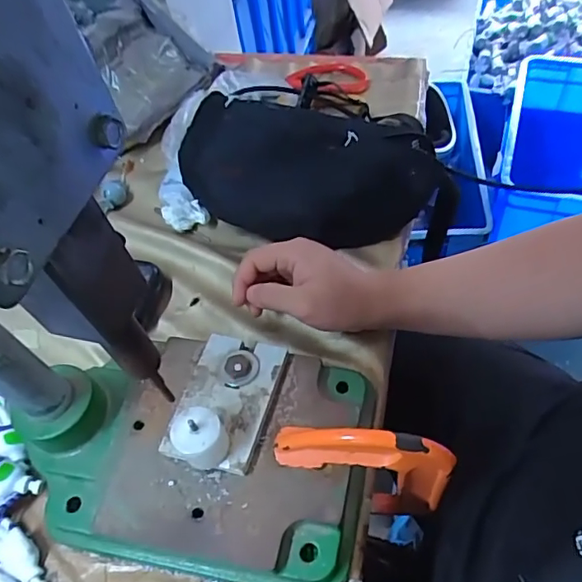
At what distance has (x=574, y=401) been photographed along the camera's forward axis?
0.45m

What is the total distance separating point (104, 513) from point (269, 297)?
187 mm

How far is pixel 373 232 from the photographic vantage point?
0.49 meters

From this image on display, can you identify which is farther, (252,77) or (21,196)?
(252,77)

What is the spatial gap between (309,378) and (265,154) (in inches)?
9.45

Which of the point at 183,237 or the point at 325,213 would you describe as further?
the point at 183,237

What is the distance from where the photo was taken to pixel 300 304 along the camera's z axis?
0.40 meters

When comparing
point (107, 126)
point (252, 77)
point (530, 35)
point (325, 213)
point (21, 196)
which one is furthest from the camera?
point (530, 35)

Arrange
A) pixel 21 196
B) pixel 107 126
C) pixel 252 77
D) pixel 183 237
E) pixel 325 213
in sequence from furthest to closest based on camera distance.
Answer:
pixel 252 77 > pixel 183 237 > pixel 325 213 > pixel 107 126 > pixel 21 196

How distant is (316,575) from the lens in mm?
319

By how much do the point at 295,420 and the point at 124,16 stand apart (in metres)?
0.51

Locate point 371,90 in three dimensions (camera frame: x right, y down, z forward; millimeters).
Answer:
(97, -239, 626)

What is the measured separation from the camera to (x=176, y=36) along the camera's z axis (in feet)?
2.05

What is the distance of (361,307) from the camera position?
39.7 cm

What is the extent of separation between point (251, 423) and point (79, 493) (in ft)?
0.43

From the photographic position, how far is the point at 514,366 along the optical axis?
1.801 ft

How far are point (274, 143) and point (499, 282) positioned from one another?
0.826 ft

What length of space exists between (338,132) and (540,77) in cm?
104.9

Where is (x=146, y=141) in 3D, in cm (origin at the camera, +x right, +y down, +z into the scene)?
(-16.2, -16.8, 60.9)

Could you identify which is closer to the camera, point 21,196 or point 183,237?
point 21,196

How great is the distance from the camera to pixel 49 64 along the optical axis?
0.15 m

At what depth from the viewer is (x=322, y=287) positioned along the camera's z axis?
0.40 m

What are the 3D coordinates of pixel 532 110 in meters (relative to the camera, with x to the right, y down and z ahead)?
(0.622, -0.463, 1.319)
